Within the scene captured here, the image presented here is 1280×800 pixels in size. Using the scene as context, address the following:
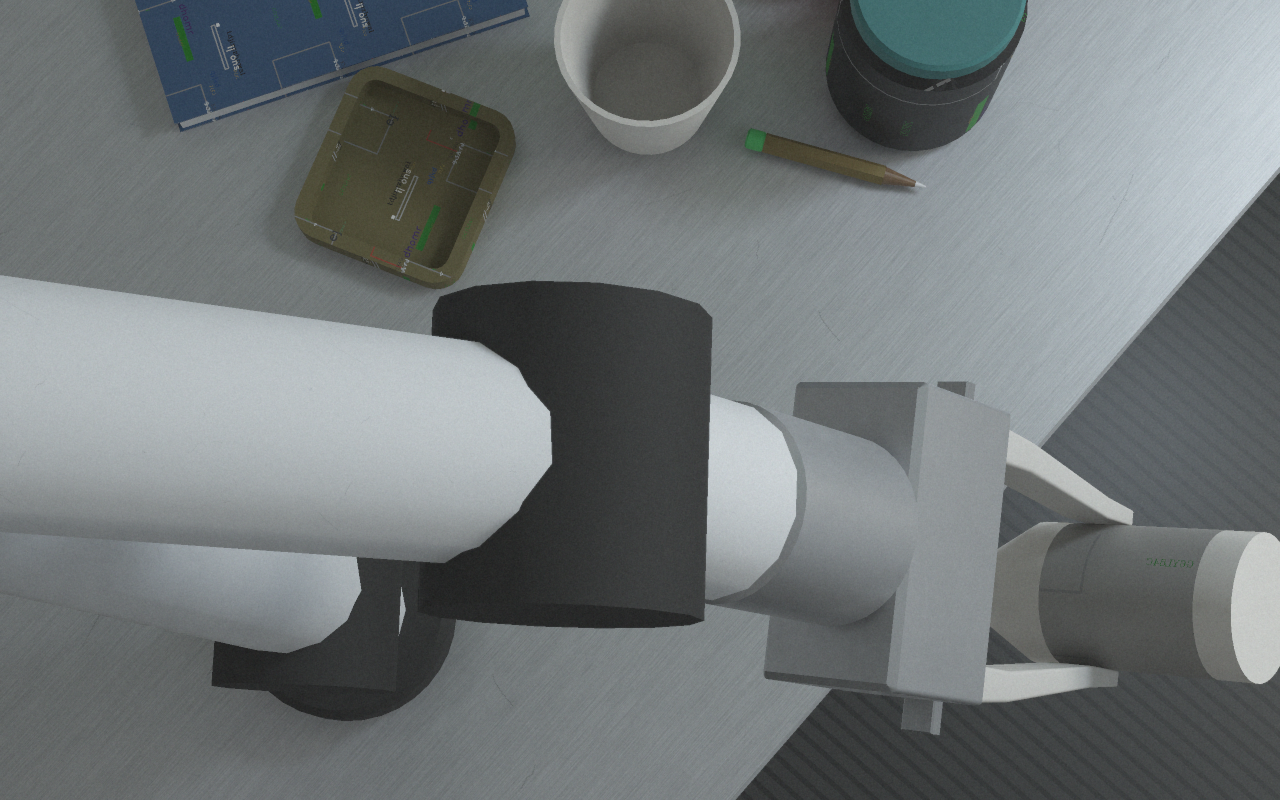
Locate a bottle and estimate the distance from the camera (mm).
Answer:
(1142,599), 808 mm

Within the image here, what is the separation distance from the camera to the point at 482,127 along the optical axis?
1.102m

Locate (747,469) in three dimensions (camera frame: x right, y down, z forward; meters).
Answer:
(0.031, 0.020, 0.618)

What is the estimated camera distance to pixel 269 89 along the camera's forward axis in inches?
43.10

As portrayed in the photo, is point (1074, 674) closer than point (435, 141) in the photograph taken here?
Yes

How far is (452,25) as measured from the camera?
110.0 cm

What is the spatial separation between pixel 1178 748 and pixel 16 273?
3.284 feet

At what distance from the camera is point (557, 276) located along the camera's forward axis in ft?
3.578

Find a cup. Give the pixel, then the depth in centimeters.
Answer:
(647,65), 110.6 centimeters

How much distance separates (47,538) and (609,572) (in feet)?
0.555

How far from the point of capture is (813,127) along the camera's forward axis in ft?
3.622

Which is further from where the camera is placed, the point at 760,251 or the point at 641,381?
the point at 760,251

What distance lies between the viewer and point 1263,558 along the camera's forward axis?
80.8 cm

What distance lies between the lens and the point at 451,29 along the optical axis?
1.100 metres

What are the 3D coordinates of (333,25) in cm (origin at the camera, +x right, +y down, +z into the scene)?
(-15.7, -19.2, 110.1)

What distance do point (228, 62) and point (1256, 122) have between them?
0.528 m

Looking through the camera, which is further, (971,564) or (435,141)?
(435,141)

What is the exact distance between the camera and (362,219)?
109.4 cm

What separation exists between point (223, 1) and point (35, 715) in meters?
0.372
